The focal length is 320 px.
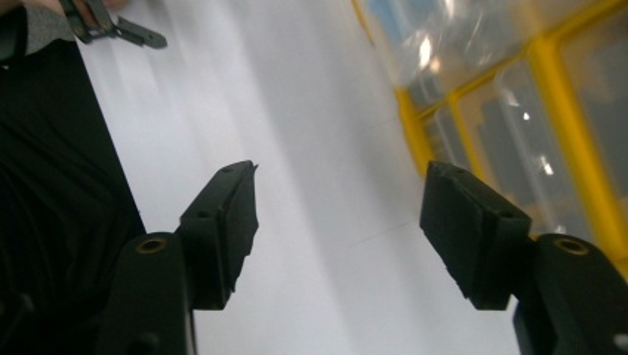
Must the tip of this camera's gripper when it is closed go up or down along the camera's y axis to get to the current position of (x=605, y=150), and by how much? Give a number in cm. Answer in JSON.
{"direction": "up", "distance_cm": 2.0}

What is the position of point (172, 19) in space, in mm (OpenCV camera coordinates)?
(-166, -185, 376)

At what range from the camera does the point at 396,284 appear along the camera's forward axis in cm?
38.3

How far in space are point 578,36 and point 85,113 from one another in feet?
1.638

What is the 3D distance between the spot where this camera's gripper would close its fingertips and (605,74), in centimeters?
14.2

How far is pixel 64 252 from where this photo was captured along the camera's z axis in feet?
1.297

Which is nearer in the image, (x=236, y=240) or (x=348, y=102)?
(x=236, y=240)

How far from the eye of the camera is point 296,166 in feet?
1.249

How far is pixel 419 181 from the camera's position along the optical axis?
0.388 m

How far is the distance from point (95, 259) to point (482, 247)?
1.579ft

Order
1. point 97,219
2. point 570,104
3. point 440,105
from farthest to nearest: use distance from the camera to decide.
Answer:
point 97,219 → point 440,105 → point 570,104

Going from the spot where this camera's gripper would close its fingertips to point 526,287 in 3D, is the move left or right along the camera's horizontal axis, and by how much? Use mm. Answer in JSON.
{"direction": "right", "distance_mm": 40}

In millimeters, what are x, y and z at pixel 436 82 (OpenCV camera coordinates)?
(104, -81, 273)

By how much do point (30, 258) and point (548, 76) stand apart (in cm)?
50.7

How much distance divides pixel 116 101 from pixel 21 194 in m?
0.162

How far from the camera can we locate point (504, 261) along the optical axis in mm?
75

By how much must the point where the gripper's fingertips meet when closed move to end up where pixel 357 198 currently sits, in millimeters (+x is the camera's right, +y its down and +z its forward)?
(44, 19, 271)

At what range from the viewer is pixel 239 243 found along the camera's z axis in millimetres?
88

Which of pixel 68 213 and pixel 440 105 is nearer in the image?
pixel 440 105

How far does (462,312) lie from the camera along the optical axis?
386 mm

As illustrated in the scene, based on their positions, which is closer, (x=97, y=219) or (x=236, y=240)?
(x=236, y=240)

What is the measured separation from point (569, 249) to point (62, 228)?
49.3 centimetres

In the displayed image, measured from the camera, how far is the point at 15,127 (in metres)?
0.405

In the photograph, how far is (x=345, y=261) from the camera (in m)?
0.381

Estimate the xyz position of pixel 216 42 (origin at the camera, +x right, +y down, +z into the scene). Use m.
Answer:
(-0.114, -0.160, 0.379)

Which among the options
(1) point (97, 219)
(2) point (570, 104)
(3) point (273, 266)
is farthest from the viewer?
(1) point (97, 219)

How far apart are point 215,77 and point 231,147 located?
0.084 meters
